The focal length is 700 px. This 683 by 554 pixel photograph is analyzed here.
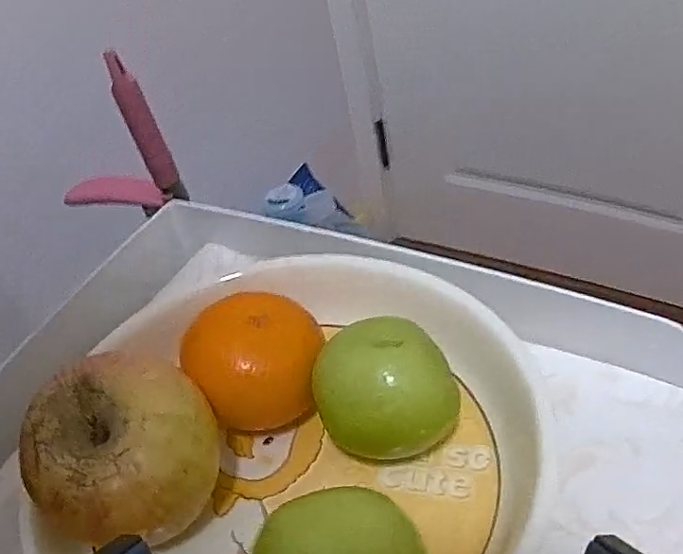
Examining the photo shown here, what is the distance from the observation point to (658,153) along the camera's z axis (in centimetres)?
112.1

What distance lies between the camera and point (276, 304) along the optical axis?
27.6 cm

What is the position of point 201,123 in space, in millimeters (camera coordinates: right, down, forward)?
(-214, -240, 1059)

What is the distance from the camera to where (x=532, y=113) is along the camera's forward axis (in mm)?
1210

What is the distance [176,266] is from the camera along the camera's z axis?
1.220 ft

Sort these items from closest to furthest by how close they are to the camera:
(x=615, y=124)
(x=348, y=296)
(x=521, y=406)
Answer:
(x=521, y=406)
(x=348, y=296)
(x=615, y=124)

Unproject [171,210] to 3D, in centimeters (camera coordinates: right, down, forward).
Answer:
(-9.0, -3.7, 37.0)

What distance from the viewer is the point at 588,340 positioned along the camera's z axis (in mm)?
278

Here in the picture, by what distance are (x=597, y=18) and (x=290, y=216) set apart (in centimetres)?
59.0

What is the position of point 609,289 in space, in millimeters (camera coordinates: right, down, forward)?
(544, 16, 1365)

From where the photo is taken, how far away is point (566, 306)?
276mm

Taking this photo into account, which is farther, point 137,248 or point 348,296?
point 137,248

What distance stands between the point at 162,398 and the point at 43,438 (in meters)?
0.04

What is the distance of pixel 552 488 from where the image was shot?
213 mm

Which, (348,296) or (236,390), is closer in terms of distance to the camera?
(236,390)

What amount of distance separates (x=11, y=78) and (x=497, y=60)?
2.603 ft

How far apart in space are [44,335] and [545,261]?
48.79 inches

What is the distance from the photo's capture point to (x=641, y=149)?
1135 millimetres

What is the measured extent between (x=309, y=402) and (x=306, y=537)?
84 mm

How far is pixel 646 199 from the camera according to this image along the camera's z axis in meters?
1.19

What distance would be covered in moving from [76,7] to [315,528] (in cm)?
80.7

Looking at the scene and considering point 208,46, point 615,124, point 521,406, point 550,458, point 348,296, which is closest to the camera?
point 550,458
